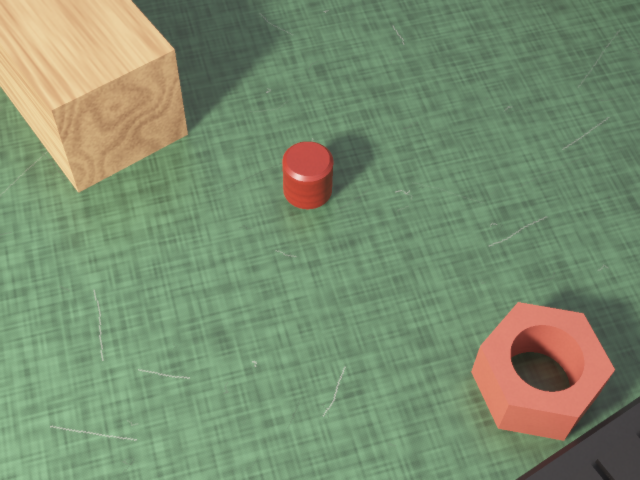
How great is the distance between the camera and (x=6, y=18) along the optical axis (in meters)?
0.36

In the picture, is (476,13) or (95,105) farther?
(476,13)

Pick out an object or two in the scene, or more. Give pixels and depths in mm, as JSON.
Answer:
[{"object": "nut", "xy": [550, 341], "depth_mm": 332}]

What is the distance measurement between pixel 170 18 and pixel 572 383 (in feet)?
0.77

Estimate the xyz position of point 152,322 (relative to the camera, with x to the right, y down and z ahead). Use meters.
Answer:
(-0.060, 0.030, 0.345)

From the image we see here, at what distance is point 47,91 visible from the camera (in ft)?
1.11

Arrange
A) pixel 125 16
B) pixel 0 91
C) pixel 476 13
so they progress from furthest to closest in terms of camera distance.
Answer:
1. pixel 476 13
2. pixel 0 91
3. pixel 125 16

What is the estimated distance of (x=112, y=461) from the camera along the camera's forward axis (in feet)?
1.04

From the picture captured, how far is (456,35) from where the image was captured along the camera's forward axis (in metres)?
0.43

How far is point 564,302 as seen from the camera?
35.3 cm

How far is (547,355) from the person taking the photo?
0.34 meters

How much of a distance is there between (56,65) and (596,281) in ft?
0.70

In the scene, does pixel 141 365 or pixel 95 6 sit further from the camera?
pixel 95 6

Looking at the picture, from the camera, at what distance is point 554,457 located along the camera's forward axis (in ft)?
1.00

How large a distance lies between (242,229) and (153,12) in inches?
4.92

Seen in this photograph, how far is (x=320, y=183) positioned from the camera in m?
0.36

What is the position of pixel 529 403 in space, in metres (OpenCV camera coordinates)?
(0.067, 0.053, 0.308)

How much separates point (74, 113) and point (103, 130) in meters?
0.02
